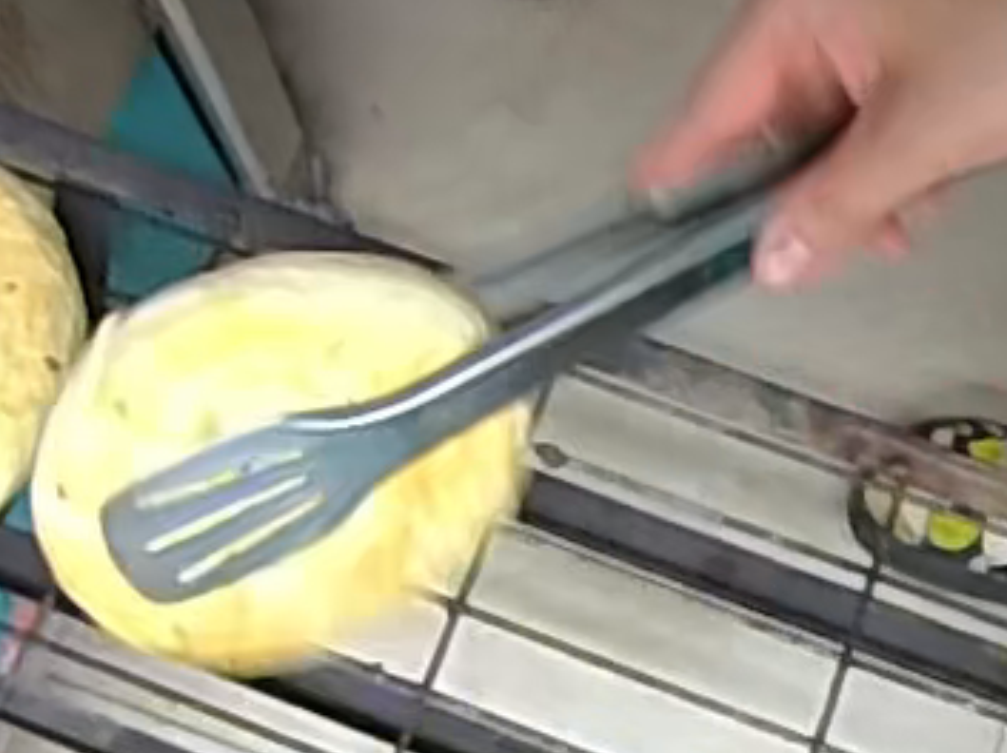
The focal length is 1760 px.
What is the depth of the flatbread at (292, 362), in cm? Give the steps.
Edges: (32, 462), (528, 462)
Physical size ≈ 12.0 cm
Apparent size = 528 - 32 = 496 px
Distance from the camera = focal length × physical size / apparent size = 1760 × 12.0 / 496 = 42.6 cm
